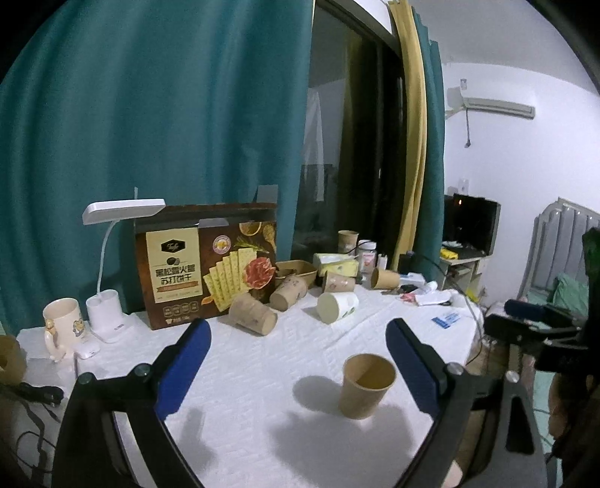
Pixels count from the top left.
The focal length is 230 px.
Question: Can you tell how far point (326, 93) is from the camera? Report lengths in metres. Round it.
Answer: 1.35 m.

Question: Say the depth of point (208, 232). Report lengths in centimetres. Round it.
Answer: 45 cm.

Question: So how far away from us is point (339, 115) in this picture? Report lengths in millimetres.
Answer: 1327 mm.

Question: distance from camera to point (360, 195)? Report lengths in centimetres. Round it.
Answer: 133 cm.

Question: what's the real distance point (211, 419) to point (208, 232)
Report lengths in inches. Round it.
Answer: 14 in.

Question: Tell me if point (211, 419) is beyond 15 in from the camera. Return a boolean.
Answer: False

